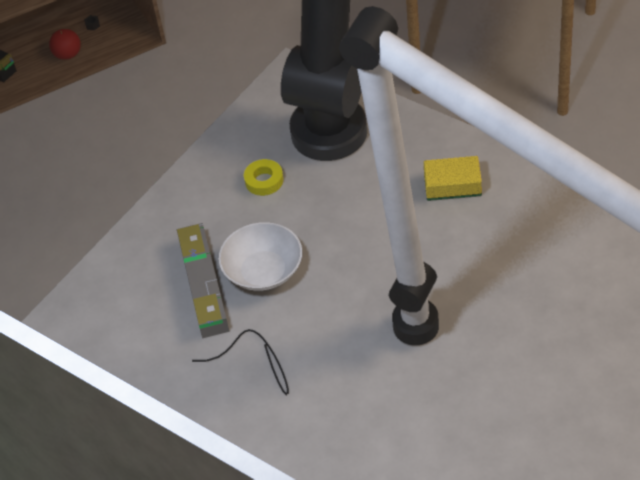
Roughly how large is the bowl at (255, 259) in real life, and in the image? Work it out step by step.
Physical size ≈ 12.1 cm
Edges: (233, 282), (287, 228)
Size in the image = sqrt((287 - 233)^2 + (282 - 228)^2) = 76 px
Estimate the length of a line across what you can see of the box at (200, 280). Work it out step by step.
Physical size ≈ 4.1 cm
Edges: (189, 283), (215, 277)
Size in the image = sqrt((215 - 189)^2 + (283 - 277)^2) = 27 px
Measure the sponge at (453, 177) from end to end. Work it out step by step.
Physical size ≈ 8.7 cm
Edges: (425, 180), (480, 175)
Size in the image = sqrt((480 - 425)^2 + (180 - 175)^2) = 55 px
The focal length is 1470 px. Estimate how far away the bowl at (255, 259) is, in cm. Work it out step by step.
Depth = focal length * physical size / size in the image = 1470 * 12.1 / 76 = 234.0 cm
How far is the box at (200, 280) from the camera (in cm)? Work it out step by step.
Depth = focal length * physical size / size in the image = 1470 * 4.1 / 27 = 223.2 cm
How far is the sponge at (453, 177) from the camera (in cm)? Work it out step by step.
Depth = focal length * physical size / size in the image = 1470 * 8.7 / 55 = 232.5 cm
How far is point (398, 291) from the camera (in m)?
2.097
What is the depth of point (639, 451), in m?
2.034
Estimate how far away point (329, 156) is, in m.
2.420
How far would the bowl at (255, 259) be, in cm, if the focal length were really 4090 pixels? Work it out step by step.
Depth = focal length * physical size / size in the image = 4090 * 12.1 / 76 = 651.2 cm
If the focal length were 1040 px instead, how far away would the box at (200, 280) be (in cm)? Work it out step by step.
Depth = focal length * physical size / size in the image = 1040 * 4.1 / 27 = 157.9 cm
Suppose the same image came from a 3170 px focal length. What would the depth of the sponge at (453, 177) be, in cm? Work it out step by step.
Depth = focal length * physical size / size in the image = 3170 * 8.7 / 55 = 501.4 cm
